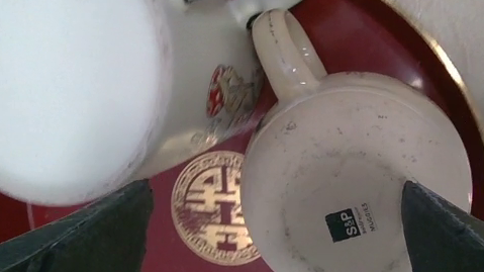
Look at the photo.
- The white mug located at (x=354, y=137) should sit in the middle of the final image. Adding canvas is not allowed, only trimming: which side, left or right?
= left
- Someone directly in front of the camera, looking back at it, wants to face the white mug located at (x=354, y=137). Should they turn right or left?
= left
